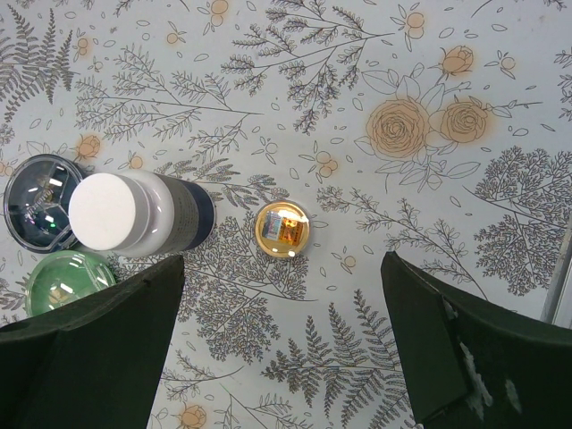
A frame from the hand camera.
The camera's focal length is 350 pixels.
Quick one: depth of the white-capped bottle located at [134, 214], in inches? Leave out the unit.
6.6
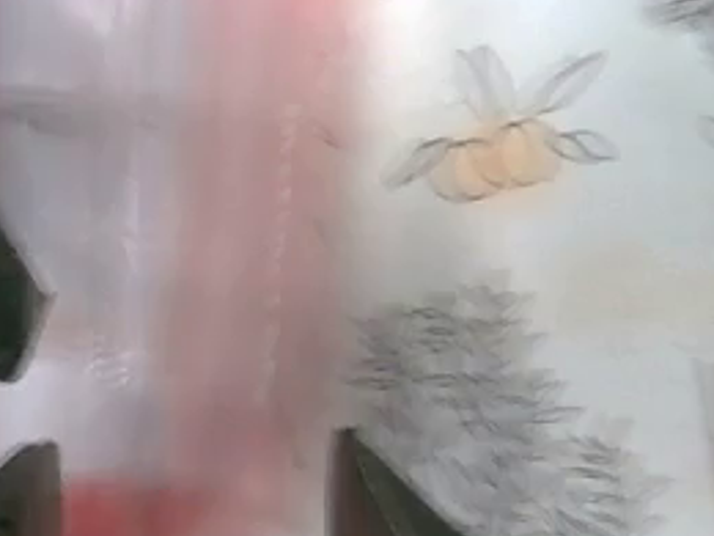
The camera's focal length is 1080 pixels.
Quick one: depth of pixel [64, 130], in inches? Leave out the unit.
7.0
